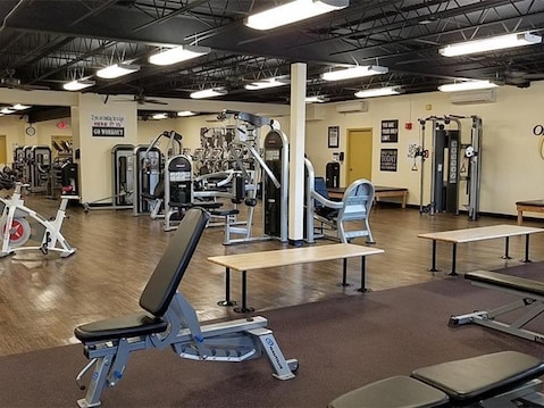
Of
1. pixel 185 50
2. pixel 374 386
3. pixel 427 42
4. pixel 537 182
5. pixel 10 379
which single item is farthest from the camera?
pixel 537 182

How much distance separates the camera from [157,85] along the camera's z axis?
12576mm

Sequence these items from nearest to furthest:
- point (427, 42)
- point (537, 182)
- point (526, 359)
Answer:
point (526, 359), point (427, 42), point (537, 182)

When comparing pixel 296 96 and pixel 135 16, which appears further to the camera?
pixel 296 96

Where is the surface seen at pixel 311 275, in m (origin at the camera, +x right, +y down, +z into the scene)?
(0.41, 0.75, 5.83)

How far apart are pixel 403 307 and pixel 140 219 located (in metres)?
6.75

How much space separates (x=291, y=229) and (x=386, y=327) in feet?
12.0

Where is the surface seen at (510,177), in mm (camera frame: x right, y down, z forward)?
(4694, -515, 11216)

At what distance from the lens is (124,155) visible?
12.3m

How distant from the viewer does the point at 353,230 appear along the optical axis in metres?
9.20

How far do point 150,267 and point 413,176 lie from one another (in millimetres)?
8416

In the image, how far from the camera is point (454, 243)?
5820 millimetres

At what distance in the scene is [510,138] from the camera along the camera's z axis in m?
11.2

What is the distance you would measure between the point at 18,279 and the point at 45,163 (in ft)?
36.2

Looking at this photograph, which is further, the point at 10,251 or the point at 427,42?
the point at 427,42

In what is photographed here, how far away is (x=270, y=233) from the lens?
8.08 metres

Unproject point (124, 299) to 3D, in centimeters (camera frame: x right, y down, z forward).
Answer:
(-129, 84, 482)

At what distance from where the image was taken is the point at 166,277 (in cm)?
284

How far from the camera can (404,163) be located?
13.2 m

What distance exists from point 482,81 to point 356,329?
23.5 ft

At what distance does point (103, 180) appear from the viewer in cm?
1249

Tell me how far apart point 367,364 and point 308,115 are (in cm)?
1256
